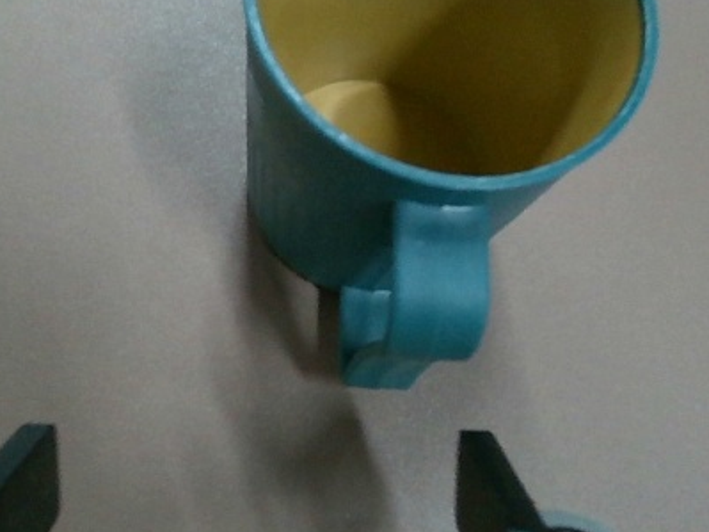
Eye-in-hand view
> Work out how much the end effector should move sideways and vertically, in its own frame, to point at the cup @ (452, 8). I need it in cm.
right 5.2cm; up 11.5cm
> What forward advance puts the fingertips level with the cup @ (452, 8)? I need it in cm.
3.7cm
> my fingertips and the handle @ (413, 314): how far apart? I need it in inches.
2.7in
